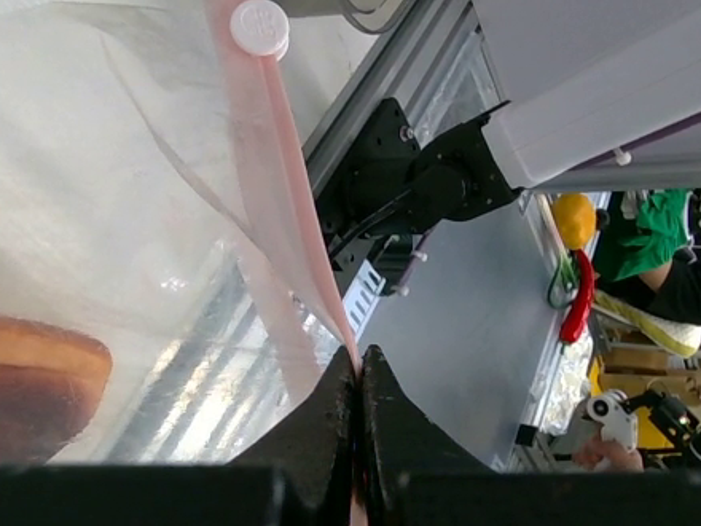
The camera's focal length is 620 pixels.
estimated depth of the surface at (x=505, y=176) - 434mm
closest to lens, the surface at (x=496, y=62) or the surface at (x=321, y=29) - the surface at (x=321, y=29)
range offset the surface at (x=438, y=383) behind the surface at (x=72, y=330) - 320mm
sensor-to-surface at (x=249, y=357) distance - 446mm
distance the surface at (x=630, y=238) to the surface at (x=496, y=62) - 782mm
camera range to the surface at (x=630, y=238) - 1364mm
